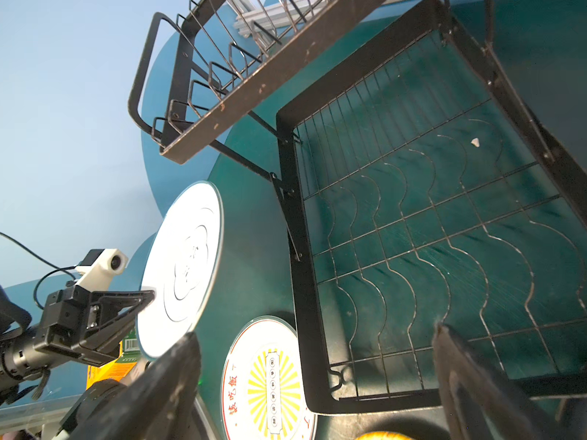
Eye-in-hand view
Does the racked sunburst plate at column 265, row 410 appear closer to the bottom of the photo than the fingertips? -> yes
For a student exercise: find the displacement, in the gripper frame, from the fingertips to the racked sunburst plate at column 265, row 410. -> 6 centimetres left; 31 centimetres down; 13 centimetres forward
